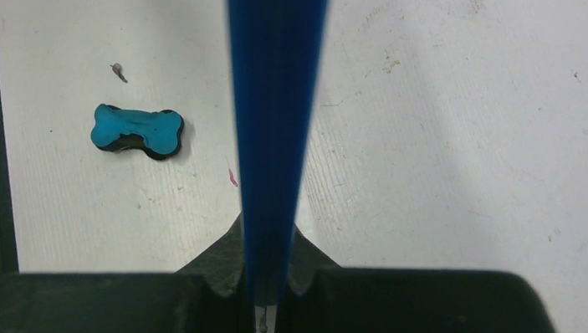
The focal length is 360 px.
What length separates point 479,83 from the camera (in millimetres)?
315

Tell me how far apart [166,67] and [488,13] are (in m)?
0.288

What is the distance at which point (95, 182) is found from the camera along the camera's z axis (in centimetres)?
30.2

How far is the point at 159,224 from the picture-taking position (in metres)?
0.296

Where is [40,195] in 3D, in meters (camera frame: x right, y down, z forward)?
(-0.221, 0.025, 0.300)

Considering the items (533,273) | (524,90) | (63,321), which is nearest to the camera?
(63,321)

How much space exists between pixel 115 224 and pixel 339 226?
0.612ft

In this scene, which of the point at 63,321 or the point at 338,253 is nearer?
the point at 63,321

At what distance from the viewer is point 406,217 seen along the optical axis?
296 mm

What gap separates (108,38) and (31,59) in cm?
7.6

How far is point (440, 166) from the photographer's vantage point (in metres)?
0.303

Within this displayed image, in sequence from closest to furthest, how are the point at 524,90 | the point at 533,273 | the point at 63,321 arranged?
the point at 63,321
the point at 533,273
the point at 524,90

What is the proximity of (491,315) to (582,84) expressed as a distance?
1.203 ft

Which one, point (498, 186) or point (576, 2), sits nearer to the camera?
point (498, 186)

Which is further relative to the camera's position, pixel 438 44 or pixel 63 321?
pixel 438 44

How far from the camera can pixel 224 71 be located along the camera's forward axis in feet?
1.046

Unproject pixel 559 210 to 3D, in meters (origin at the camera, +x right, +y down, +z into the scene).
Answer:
(0.208, 0.035, 0.296)

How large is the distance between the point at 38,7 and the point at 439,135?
38.9cm

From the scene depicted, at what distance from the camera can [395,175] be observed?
0.990 ft

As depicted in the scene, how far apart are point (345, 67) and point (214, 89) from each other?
0.116m

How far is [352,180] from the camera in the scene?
0.301 meters

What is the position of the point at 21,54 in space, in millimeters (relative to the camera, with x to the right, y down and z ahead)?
(-258, -106, 324)

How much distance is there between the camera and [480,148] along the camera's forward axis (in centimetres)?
30.5
